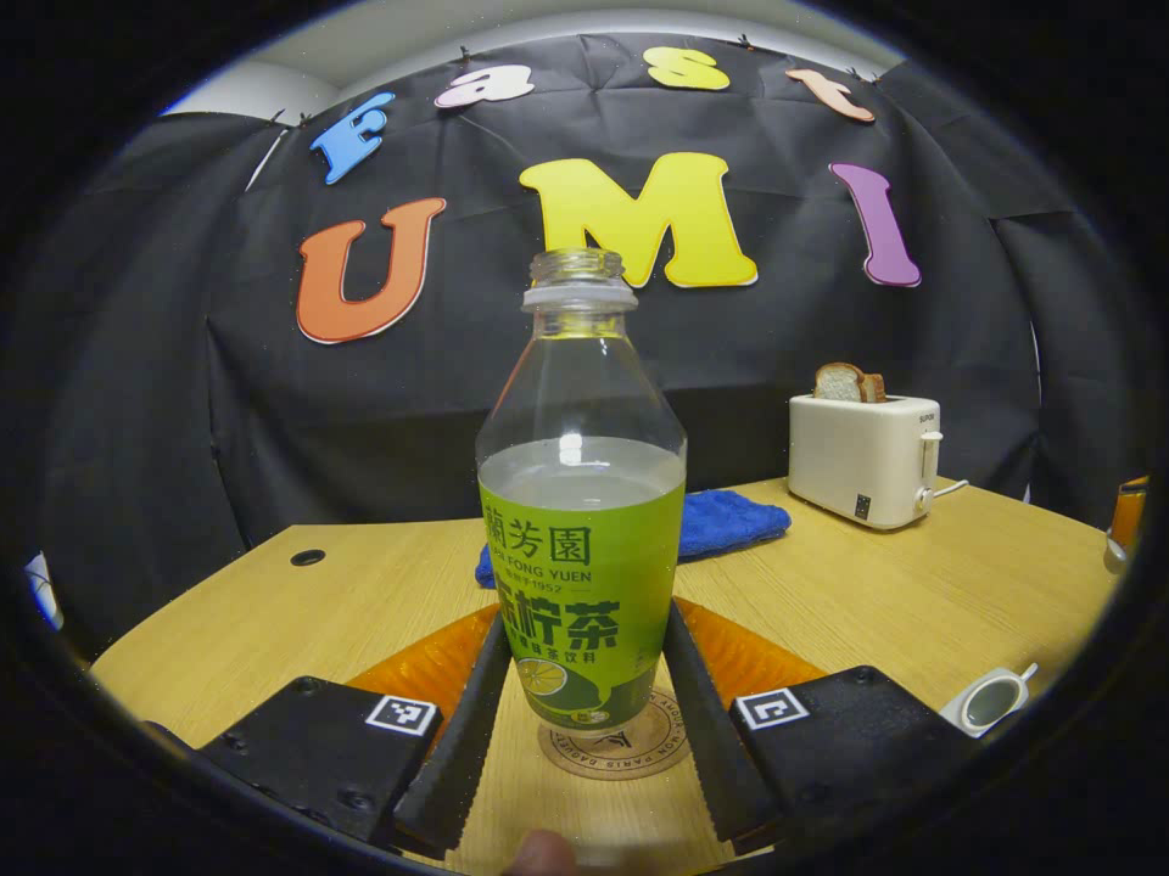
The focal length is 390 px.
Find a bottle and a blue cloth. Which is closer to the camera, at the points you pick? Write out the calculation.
Bottle: at (583, 448), depth ≈ 9.0 cm
Blue cloth: at (730, 521), depth ≈ 36.9 cm
Compare the depths: 9.0 < 36.9
Closer to the camera: bottle
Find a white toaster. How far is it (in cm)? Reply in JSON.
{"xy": [865, 445], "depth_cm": 31.6}
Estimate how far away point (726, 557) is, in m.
0.335
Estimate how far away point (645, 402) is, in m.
0.096
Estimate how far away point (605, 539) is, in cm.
8.8
